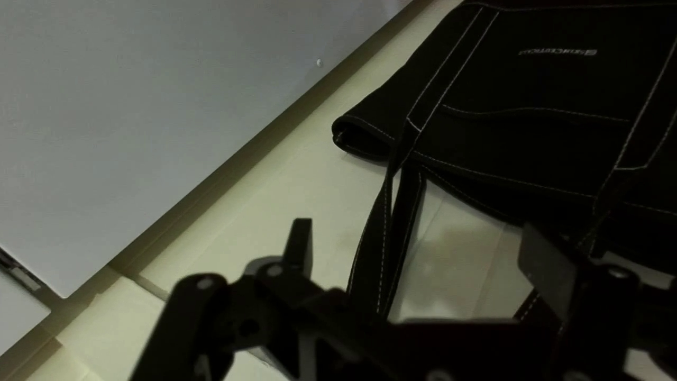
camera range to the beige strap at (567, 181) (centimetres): Not in view.
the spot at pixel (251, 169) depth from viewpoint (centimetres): 61
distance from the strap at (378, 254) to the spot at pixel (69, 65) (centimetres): 34
